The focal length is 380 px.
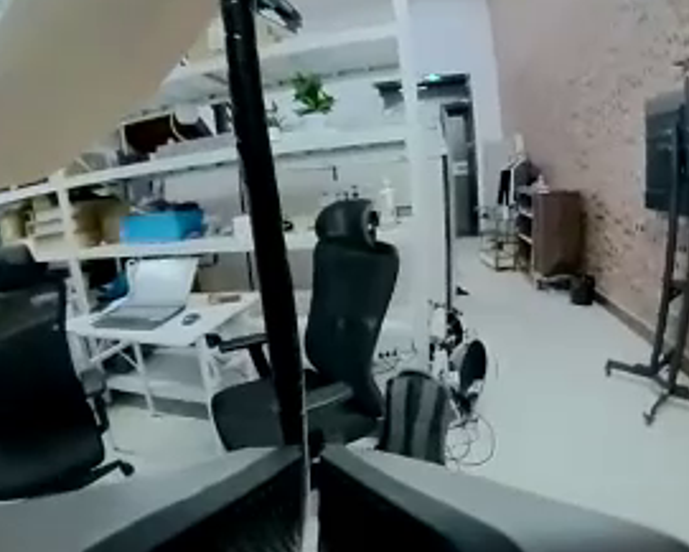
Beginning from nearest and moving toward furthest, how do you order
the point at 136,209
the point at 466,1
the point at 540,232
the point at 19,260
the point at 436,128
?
1. the point at 19,260
2. the point at 136,209
3. the point at 436,128
4. the point at 540,232
5. the point at 466,1

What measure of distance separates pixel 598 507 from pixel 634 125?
8.263 ft

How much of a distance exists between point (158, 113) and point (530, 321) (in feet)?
10.277

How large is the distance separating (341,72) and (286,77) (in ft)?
0.939

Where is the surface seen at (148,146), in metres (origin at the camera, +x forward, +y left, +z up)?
(2.256, 1.280, 0.853)

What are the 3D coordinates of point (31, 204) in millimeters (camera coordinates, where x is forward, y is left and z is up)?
(1955, 1960, 439)

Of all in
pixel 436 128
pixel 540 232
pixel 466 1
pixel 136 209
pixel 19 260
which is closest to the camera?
pixel 19 260

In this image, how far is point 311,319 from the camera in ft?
4.933

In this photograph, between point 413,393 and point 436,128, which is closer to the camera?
point 413,393

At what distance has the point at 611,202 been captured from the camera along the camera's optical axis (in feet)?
9.258

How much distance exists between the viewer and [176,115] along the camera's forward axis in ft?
6.680

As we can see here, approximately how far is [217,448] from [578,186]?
372.8cm

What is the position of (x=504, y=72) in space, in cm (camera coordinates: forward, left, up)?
(491.3, -232.6, 287.7)

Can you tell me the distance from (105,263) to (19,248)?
48.57 inches

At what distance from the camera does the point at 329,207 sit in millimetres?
1411

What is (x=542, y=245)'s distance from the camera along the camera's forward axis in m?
3.471

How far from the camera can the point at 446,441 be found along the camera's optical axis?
1.725m

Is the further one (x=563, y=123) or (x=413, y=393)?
(x=563, y=123)

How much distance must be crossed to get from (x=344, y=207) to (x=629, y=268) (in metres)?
2.568

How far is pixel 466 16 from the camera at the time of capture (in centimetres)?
505.1

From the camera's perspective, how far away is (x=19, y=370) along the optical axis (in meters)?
1.210

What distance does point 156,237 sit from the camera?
1.807 m

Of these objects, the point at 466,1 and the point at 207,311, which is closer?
the point at 207,311
